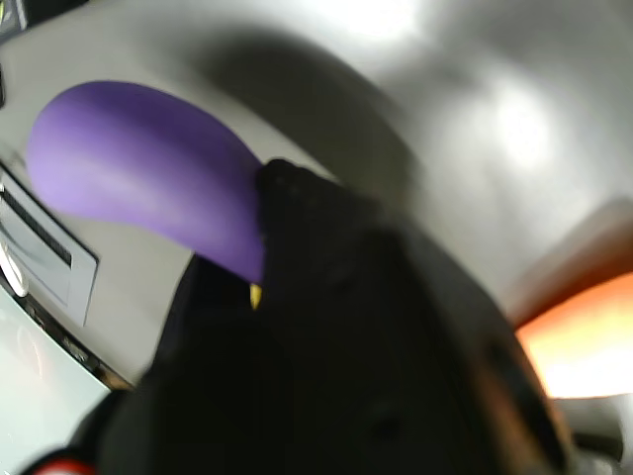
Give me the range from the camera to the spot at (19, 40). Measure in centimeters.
16.6 cm
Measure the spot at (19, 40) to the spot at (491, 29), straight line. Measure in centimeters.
23.0 cm
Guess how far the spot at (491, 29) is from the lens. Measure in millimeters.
102 mm
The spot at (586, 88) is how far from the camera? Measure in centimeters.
9.9 cm
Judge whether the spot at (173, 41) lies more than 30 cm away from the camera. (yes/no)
no
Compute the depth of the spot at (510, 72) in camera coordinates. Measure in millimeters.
108 mm
